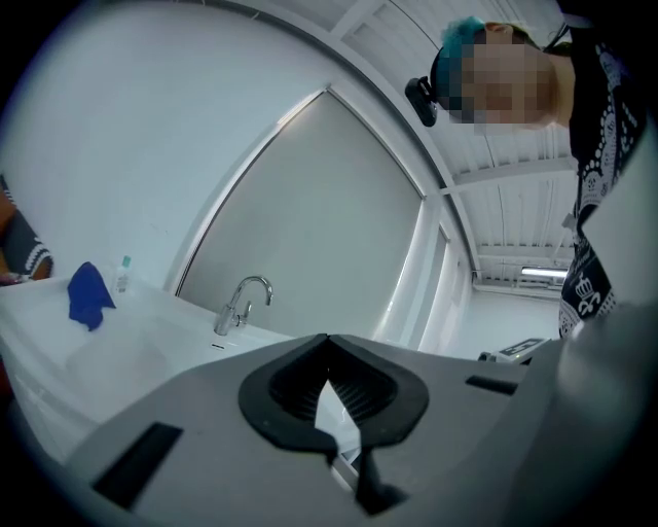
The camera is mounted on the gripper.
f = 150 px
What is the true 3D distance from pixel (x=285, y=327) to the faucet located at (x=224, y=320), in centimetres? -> about 43.5 centimeters
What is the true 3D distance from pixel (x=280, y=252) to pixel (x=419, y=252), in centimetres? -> about 143.0 centimeters
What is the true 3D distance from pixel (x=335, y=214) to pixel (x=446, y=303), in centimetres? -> about 233.5 centimeters
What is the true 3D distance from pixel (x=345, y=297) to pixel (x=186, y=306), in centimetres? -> about 92.8 centimeters
